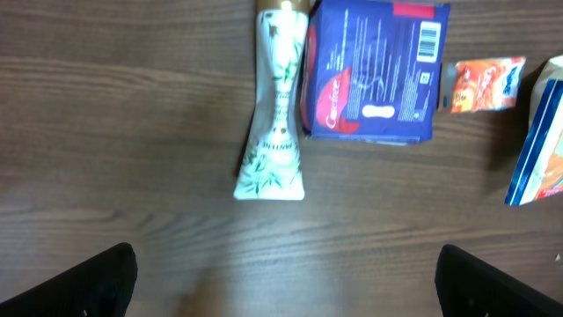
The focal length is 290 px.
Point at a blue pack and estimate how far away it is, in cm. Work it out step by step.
Location: (376, 40)
Edge pixels: (304, 65), (438, 75)
Apparent span = √((438 − 304)² + (75 − 65)²) = 134 px
True span ≈ 12.0 cm
Depth = focal length × true span / apparent span = 290 × 12.0 / 134 = 26.0 cm
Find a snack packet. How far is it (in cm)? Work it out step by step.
Location: (479, 84)
Edge pixels: (481, 60), (483, 110)
Apparent span = √((483 − 481)² + (110 − 60)²) = 50 px
True span ≈ 5.0 cm
Depth = focal length × true span / apparent span = 290 × 5.0 / 50 = 29.0 cm
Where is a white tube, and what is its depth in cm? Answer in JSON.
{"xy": [270, 180], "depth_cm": 30.0}
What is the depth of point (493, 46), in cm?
30.5
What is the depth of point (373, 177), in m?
0.334
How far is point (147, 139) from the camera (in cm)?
30.8
